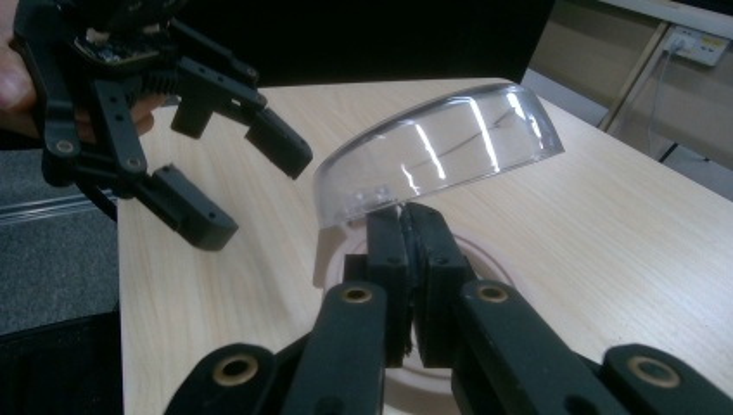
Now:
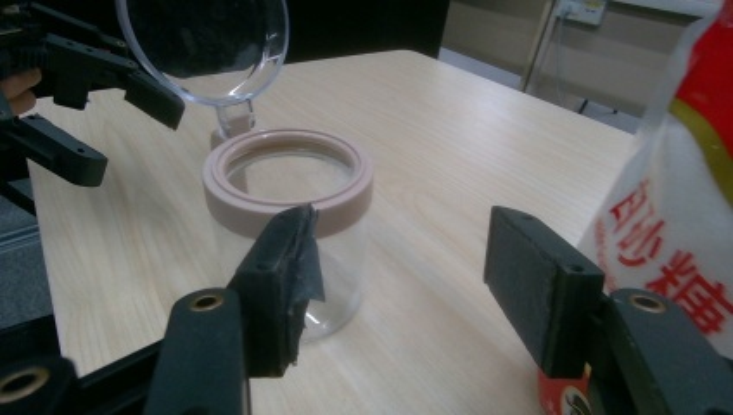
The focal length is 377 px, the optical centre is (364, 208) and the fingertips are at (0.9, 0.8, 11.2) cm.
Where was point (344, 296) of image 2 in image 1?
out of view
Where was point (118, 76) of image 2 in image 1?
[243, 111]
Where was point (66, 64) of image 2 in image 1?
[193, 92]
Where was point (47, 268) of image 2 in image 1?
[122, 318]
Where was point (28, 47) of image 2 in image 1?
[159, 71]
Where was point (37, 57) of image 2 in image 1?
[165, 82]
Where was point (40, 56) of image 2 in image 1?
[169, 80]
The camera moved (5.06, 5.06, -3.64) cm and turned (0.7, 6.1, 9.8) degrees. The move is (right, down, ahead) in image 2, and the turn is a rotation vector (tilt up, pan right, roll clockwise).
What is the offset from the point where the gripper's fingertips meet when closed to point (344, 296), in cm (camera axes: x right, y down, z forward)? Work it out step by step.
Same point in image 1: out of view, so can't triangulate
Estimated depth: about 19.9 cm
Right of the camera = (x - centre x) * depth / focal length = (344 - 364) * 19.9 / 377 = -1.1 cm
Down from the camera = (y - centre y) * depth / focal length = (296 - 208) * 19.9 / 377 = 4.6 cm
Offset = (right, down, depth) - fingertips = (-1.1, 4.6, 19.9) - (0.9, 0.8, 11.2) = (-2.0, 3.8, 8.7) cm
Is that point where the fingertips would close? no
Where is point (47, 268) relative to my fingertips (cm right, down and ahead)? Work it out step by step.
Same point in image 1: (122, 318)
Lens distortion: small
With the camera's turn undone = (122, 318) rotated by (-0.7, -6.1, -9.8) degrees = (85, 378)
Shift in y = 378 - 268 = 110 px
Pixels from centre = 378 - 208 = 170 px
Depth = (focal length * move down - pixels from centre * move ahead) / shift = (377 * 5.06 - 170 * (-3.64)) / 110 = (1907.62 - (-618.8)) / 110 = 2526.42 / 110 = 23.0 cm
Right of the camera: about -19.6 cm
Down from the camera: about 3.7 cm
Offset = (right, down, depth) - fingertips = (-19.6, 3.7, 23.0) - (0.9, 0.8, 11.2) = (-20.5, 2.9, 11.8) cm
Is that point where the fingertips would close? no
